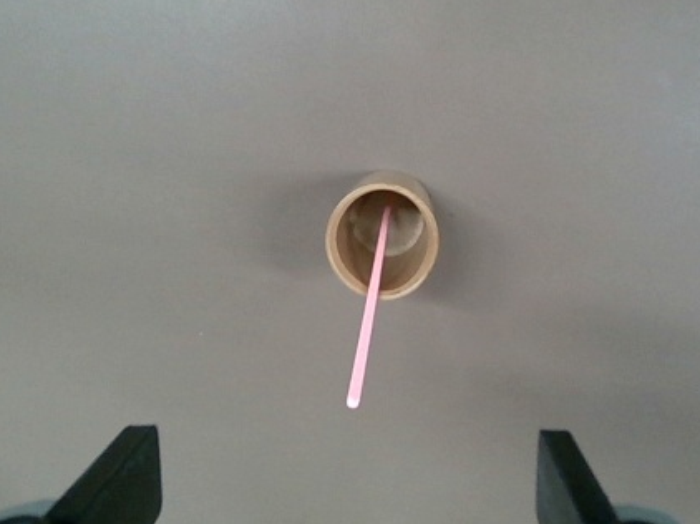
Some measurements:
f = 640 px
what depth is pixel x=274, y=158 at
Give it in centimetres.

The depth is 56.9 cm.

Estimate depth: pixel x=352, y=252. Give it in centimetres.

It's 51.2 cm away.

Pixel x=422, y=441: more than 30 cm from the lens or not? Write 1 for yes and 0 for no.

1

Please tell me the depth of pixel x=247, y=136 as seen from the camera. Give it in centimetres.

Roughly 56.7 cm from the viewpoint.

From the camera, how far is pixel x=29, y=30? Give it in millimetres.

Roughly 564 mm.

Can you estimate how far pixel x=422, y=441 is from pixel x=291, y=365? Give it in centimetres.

About 14.4 cm apart.

